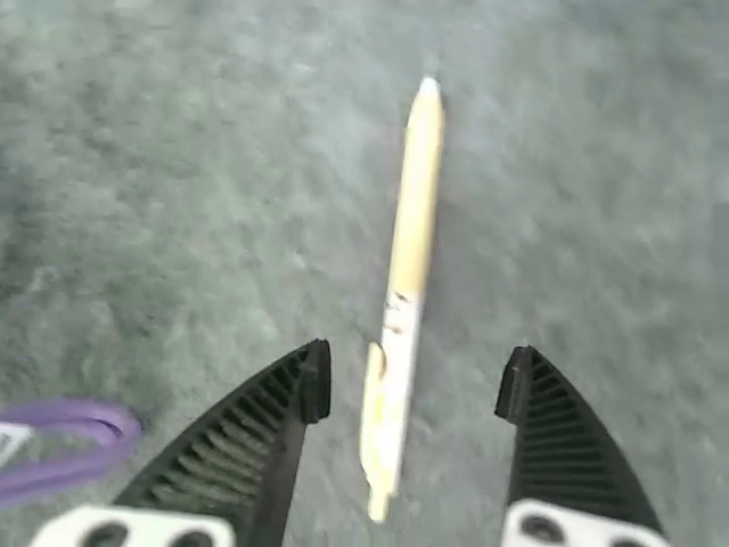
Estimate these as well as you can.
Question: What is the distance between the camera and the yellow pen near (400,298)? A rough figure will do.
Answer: About 7 in.

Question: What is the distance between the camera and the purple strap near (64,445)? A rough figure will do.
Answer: About 7 in.

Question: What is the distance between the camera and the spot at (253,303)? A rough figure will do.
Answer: About 7 in.

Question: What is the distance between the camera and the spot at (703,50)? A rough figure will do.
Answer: About 7 in.

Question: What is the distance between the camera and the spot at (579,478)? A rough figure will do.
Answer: About 3 in.

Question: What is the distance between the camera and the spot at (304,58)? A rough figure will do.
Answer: About 7 in.

